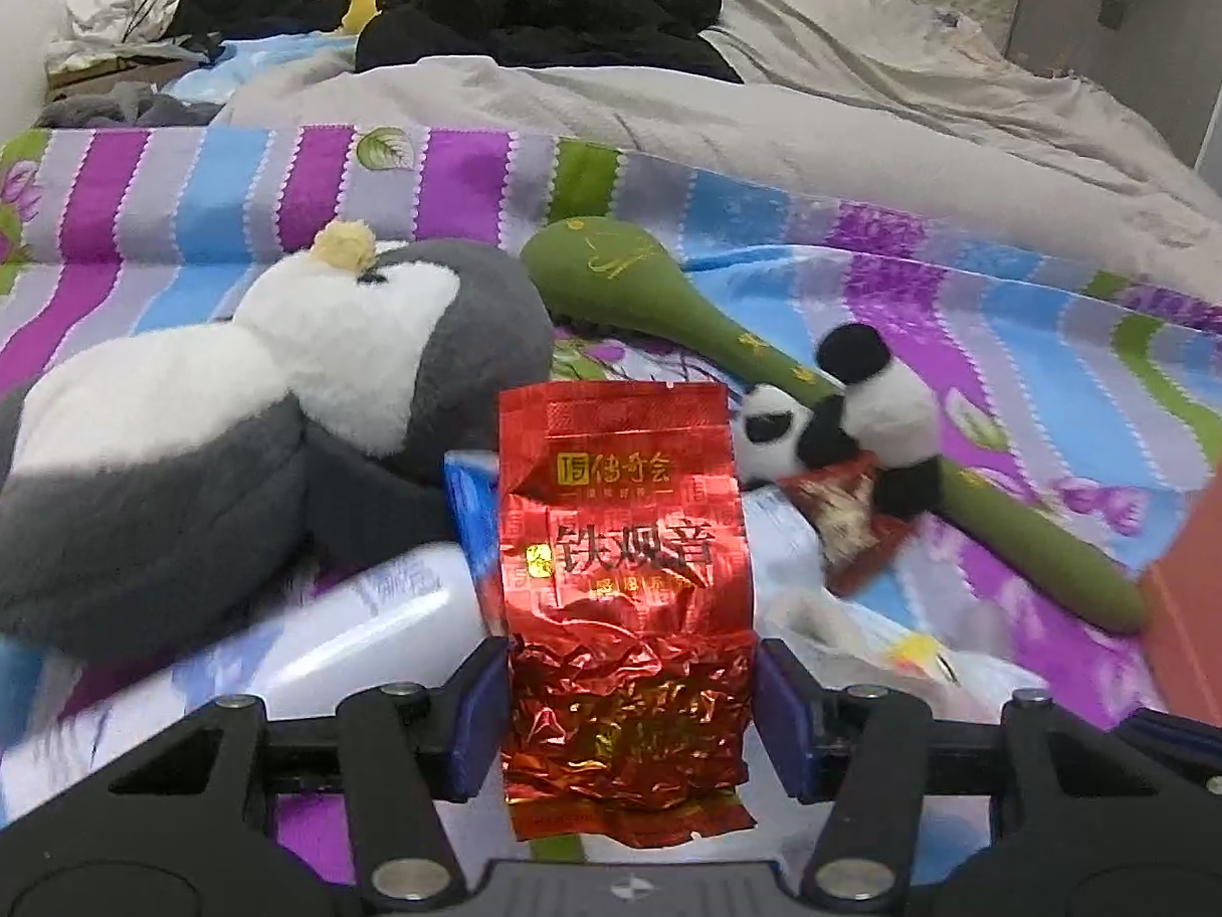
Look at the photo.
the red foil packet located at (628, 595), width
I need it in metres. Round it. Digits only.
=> 0.05
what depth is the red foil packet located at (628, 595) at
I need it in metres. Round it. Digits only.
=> 0.15
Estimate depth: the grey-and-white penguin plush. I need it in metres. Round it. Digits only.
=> 0.22
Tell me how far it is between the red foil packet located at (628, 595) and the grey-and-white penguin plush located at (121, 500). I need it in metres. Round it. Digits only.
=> 0.19
